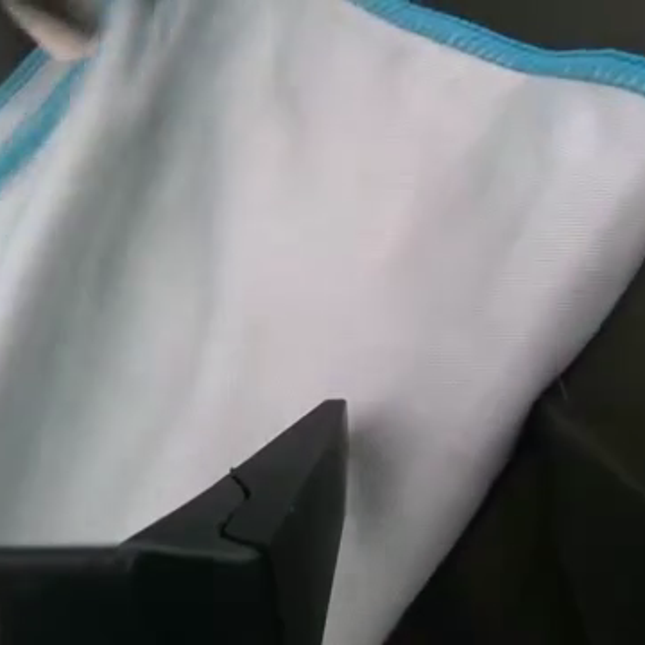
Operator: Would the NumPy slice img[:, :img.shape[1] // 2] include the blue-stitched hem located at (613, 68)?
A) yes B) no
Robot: B)
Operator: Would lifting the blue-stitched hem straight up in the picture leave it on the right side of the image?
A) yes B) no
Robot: A)
